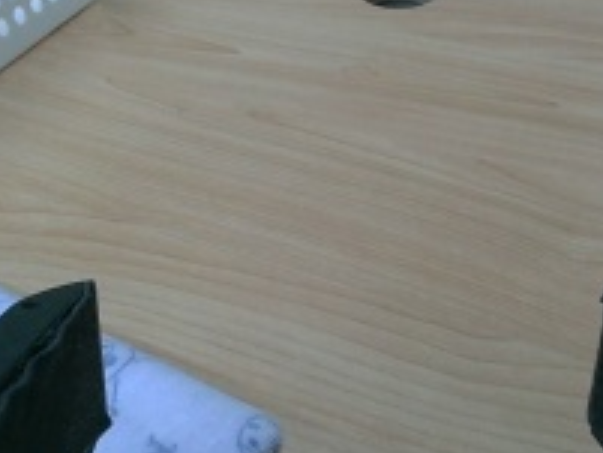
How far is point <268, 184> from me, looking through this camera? Maybe 29.2 centimeters.
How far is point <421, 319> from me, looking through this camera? Maybe 23.2 centimeters.
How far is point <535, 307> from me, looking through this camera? Maybe 23.4 centimeters.
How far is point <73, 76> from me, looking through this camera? Maybe 37.0 centimeters.
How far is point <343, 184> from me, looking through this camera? Maybe 28.9 centimeters.
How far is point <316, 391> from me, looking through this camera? Maybe 21.3 centimeters.
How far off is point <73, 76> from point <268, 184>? My estimate is 15.2 centimeters.
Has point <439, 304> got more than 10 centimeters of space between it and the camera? yes
